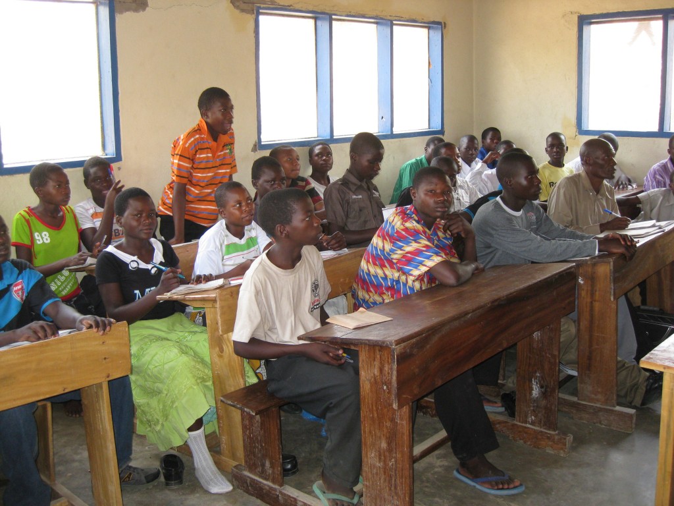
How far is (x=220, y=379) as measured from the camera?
3111 millimetres

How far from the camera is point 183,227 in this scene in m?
4.79

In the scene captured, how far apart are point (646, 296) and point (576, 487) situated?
7.83 ft

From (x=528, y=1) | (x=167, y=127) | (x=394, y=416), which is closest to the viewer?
(x=394, y=416)

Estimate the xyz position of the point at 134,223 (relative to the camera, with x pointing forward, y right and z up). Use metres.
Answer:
(3.35, -0.97, 0.14)

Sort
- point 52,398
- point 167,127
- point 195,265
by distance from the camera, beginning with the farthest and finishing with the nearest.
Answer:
point 167,127 → point 195,265 → point 52,398

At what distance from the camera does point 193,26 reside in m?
6.05

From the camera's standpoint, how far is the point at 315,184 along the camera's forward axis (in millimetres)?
6305

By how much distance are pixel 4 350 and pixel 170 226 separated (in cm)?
283

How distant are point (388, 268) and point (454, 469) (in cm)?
98

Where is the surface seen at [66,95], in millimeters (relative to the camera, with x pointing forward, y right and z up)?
(5363, -2082, 1212)

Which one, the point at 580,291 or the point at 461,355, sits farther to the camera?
the point at 580,291

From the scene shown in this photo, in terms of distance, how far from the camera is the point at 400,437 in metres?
2.43

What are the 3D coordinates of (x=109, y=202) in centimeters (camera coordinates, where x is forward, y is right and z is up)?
(449, -146, 32)

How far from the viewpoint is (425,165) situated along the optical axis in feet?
23.7

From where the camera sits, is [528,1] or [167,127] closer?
[167,127]

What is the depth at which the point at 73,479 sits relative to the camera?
3195mm

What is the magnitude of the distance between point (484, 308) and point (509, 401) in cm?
124

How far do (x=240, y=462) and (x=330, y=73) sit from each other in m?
5.13

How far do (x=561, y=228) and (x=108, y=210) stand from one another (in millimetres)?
2815

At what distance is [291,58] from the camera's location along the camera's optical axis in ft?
23.7

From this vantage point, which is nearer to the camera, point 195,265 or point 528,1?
point 195,265

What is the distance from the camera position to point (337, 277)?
3.70 meters
